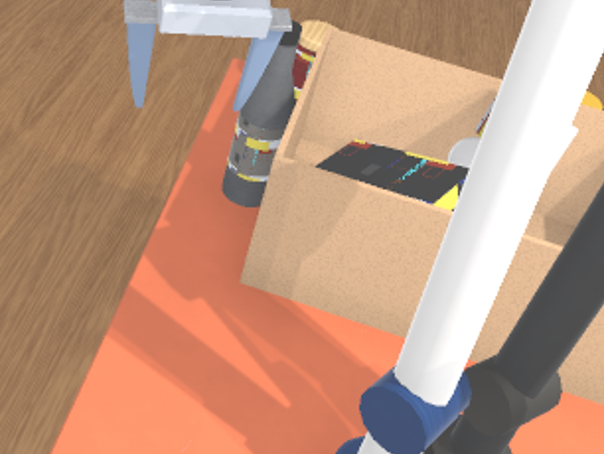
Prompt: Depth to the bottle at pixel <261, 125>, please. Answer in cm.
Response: 95.6 cm

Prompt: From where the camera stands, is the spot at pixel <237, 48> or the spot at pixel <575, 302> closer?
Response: the spot at pixel <575, 302>

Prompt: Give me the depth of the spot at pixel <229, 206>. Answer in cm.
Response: 102.6 cm

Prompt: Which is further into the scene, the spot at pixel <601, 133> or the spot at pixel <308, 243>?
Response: the spot at pixel <601, 133>

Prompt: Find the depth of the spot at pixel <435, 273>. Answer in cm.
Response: 61.0 cm

